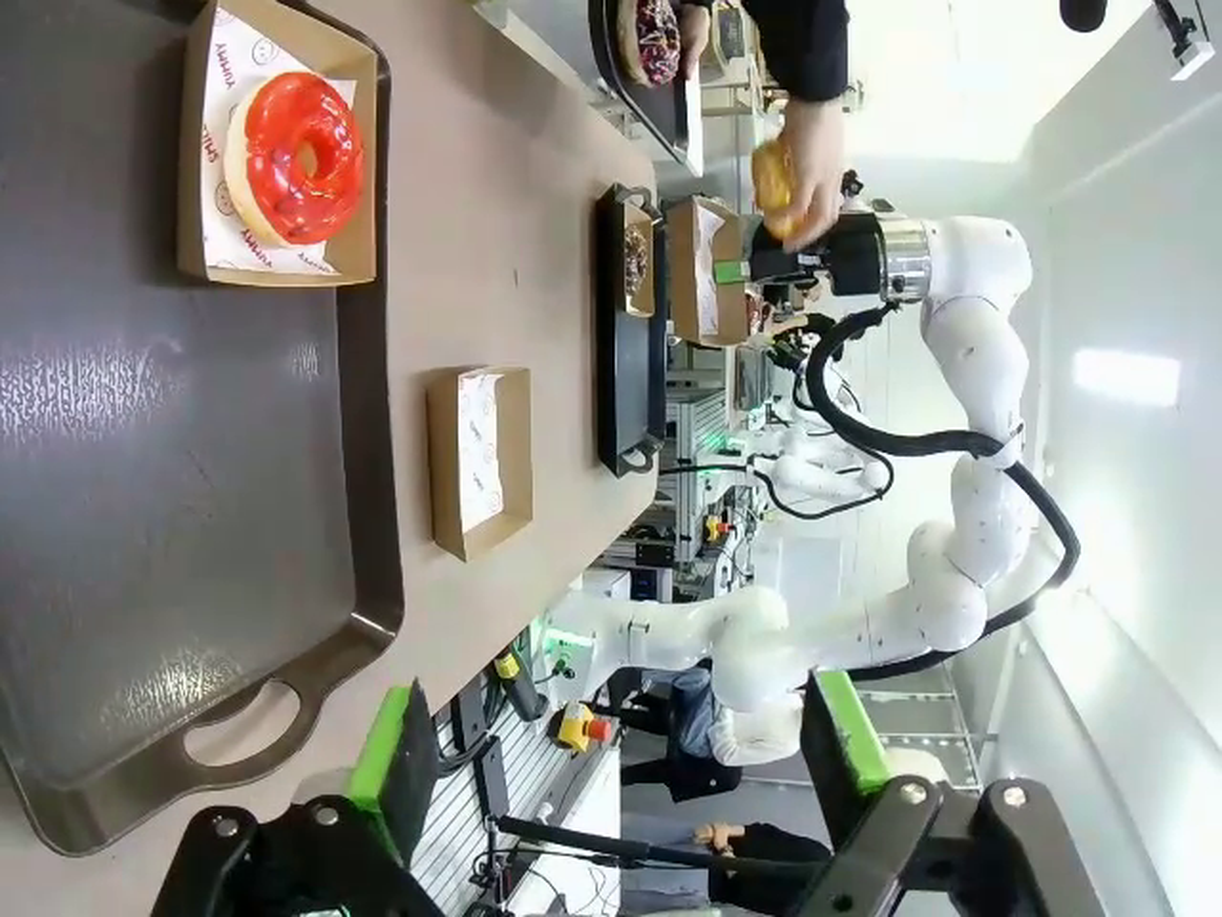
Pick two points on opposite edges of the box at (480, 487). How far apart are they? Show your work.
Actual size ≈ 15.5 cm
Edges: (477, 369), (482, 554)
Apparent size = √((482 - 477)² + (554 - 369)²) = 185 px
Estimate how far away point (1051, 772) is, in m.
2.80
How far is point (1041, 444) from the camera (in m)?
3.57
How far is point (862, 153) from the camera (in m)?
4.05
